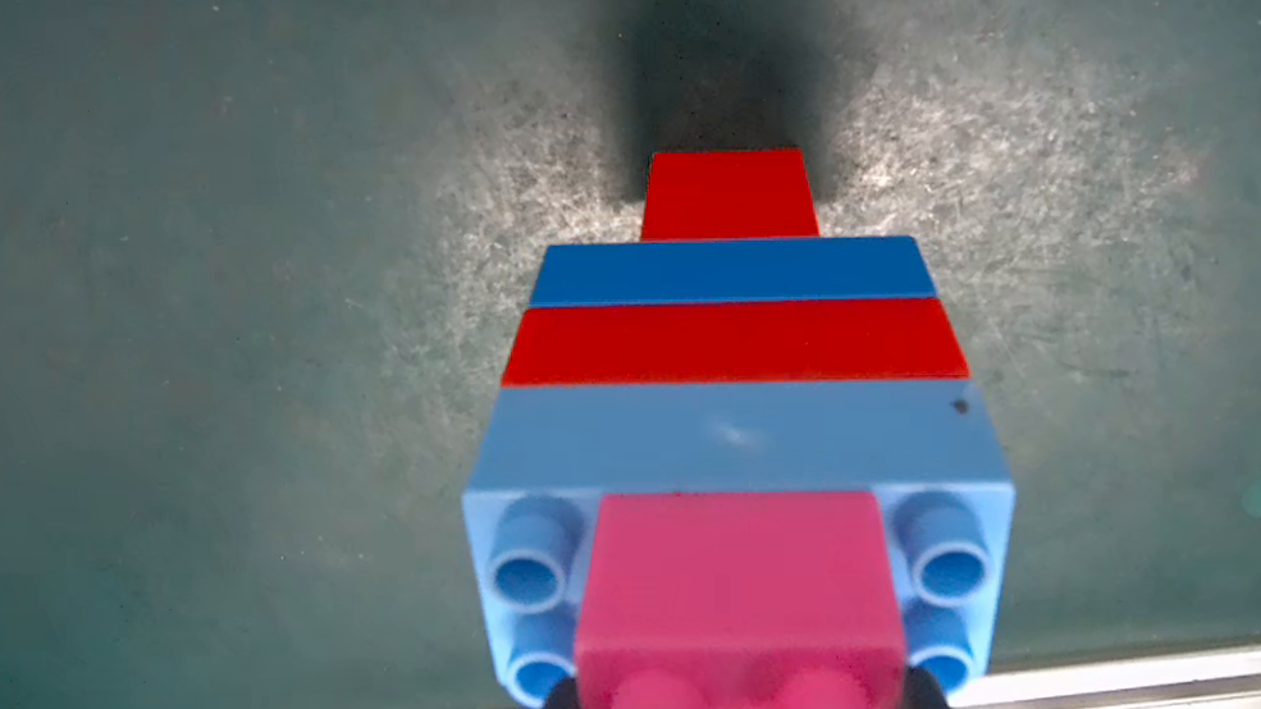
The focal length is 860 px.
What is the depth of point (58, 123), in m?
0.173
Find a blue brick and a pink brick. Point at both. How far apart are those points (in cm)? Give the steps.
Blue brick: at (686, 268), depth: about 12.3 cm
Pink brick: at (738, 652), depth: about 7.6 cm
Difference in the image plane: about 3.2 cm
Depth difference = 12.3 - 7.6 = 4.7 cm
Straight-line distance = sqrt(difference in the image plane^2 + depth difference^2) = sqrt(3.2^2 + 4.7^2) = 5.7 cm
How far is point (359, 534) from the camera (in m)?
0.222
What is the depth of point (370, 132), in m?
0.174
